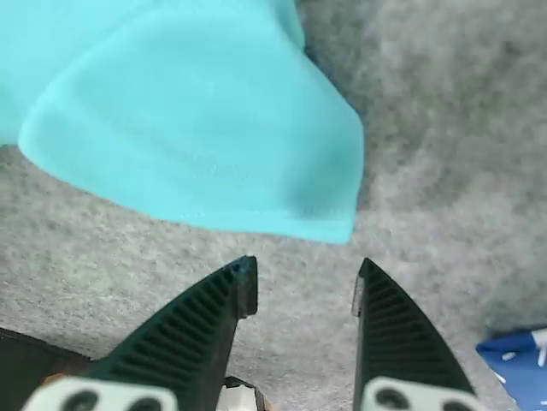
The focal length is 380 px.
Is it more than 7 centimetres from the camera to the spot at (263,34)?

yes

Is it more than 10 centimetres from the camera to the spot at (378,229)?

yes

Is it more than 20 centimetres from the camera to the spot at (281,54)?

no

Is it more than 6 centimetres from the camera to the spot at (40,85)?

yes

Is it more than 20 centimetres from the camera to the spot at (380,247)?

no

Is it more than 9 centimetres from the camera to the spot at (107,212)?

yes

